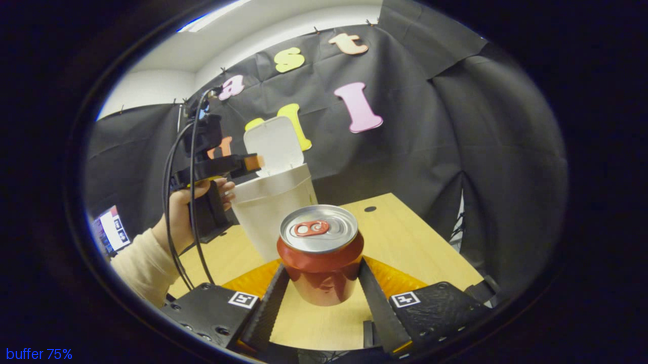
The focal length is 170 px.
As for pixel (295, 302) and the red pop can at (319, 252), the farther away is pixel (295, 302).
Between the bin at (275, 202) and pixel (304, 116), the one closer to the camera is the bin at (275, 202).
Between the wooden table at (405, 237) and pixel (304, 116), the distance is 29.7 in.
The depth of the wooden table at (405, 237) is 15.4 in.
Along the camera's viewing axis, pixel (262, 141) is 19.2 in out.
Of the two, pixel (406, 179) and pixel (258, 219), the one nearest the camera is pixel (258, 219).
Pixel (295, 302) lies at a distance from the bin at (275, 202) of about 10.2 in.
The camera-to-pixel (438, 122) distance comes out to 23.1 in.
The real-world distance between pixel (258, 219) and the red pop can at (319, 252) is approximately 12.3 in.
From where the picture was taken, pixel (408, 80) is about 22.2 in away.
